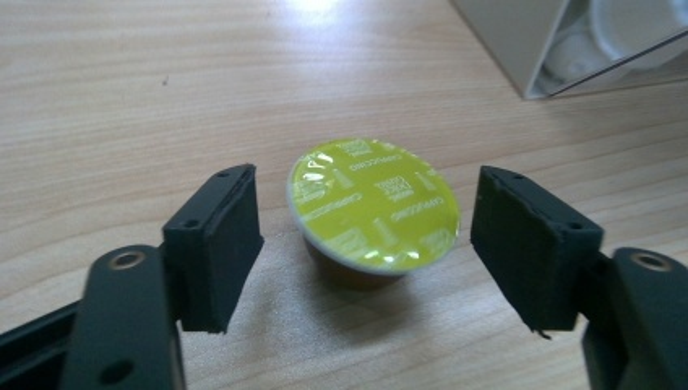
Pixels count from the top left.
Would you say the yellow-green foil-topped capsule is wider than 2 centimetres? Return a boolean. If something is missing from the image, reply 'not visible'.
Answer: true
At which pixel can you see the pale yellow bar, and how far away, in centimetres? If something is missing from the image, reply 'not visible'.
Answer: not visible
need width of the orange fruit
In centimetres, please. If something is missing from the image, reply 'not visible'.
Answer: not visible
